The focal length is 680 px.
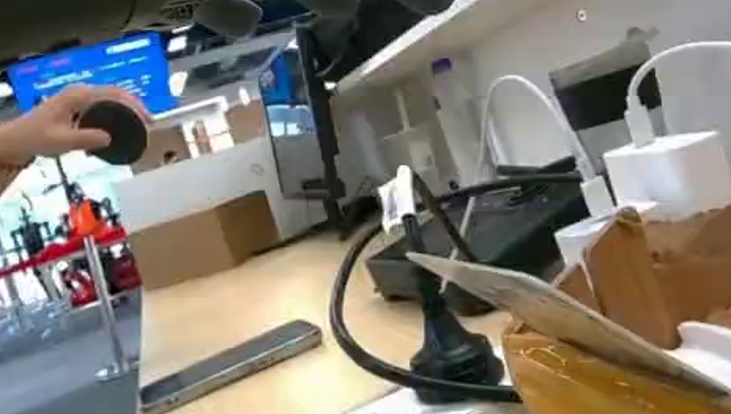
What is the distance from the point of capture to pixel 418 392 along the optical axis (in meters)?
0.278

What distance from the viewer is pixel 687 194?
0.289m

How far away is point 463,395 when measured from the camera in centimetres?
26.4

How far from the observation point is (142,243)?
130.0 centimetres
